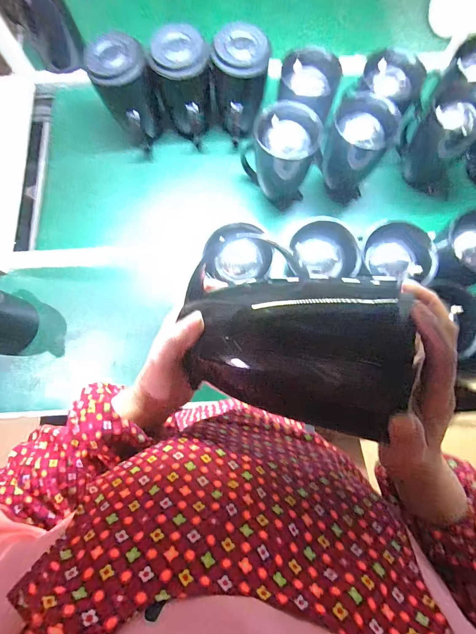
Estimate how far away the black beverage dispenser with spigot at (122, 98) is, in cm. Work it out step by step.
Opposite edges: (93, 40), (149, 152)
Real span ≈ 27.5 cm
Span in the image = √((149 - 93)² + (152 - 40)²) = 125 px
Focal length ≈ 310 px
Depth = focal length · real span / span in the image = 310 · 27.5 / 125 = 68.2 cm
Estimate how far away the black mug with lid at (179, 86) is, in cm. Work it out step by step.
Opposite edges: (181, 23), (182, 137)
Real span ≈ 25.5 cm
Span in the image = √((182 - 181)² + (137 - 23)²) = 114 px
Depth = focal length · real span / span in the image = 310 · 25.5 / 114 = 69.3 cm
